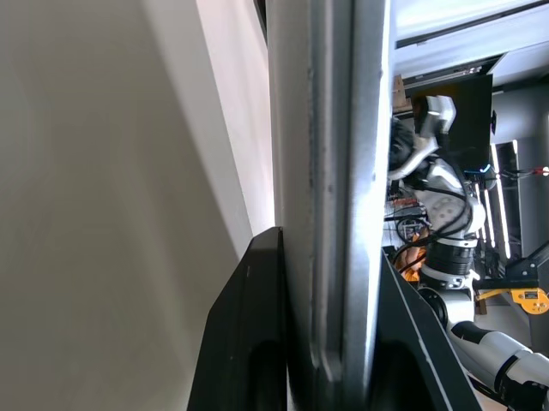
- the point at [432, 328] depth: 6.5 centimeters
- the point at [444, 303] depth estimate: 46.1 centimeters
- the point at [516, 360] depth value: 39.7 centimeters
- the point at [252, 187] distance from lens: 25.4 centimeters
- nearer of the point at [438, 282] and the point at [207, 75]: the point at [207, 75]
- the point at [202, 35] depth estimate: 22.5 centimeters
